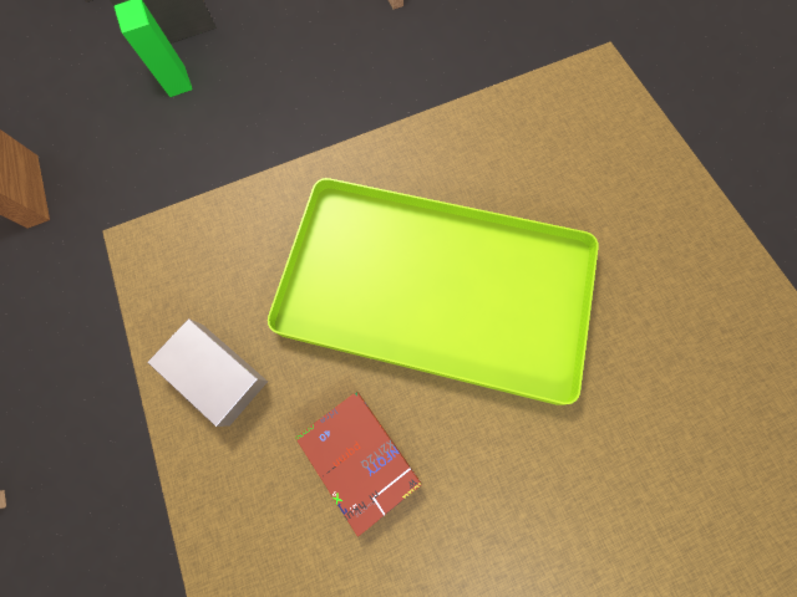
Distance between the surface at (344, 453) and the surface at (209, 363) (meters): 0.182
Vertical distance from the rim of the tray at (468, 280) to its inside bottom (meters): 0.022
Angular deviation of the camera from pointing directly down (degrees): 16
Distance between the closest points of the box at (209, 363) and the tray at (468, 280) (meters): 0.050
